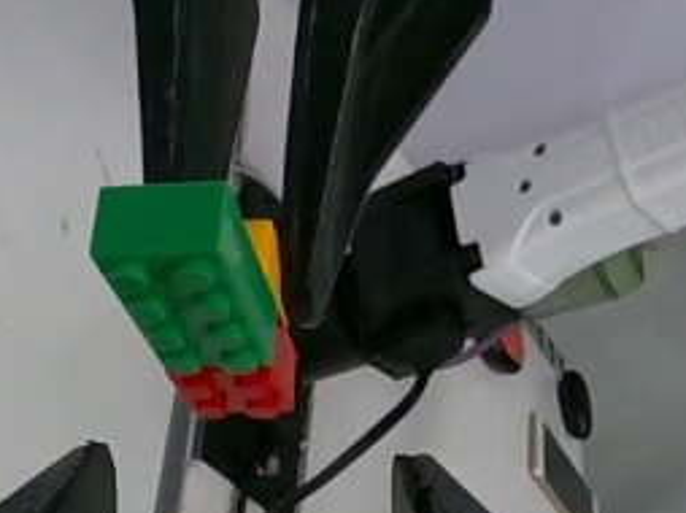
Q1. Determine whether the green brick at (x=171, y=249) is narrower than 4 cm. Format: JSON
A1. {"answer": true}

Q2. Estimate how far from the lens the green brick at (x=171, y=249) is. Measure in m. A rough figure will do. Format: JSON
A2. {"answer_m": 0.12}

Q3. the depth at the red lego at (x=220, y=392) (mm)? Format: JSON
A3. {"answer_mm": 151}

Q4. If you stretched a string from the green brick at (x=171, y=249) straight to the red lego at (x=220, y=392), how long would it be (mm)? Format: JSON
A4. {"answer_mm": 36}

